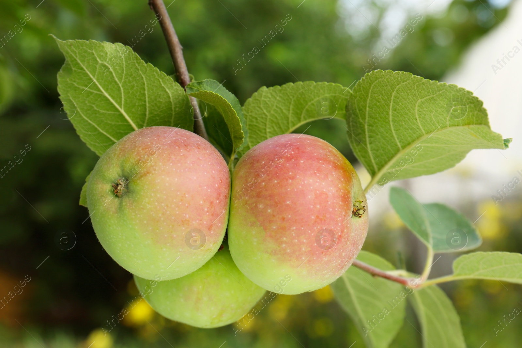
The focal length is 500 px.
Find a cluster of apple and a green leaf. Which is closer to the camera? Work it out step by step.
Cluster of apple: pixel (203, 204), depth ≈ 20.7 cm
Green leaf: pixel (413, 125), depth ≈ 22.8 cm
Compare the depths: 20.7 < 22.8
Answer: cluster of apple
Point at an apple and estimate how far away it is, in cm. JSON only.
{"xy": [295, 213], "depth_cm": 20.9}
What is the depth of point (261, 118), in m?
0.259
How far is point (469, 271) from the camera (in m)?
0.281
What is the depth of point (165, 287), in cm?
24.5
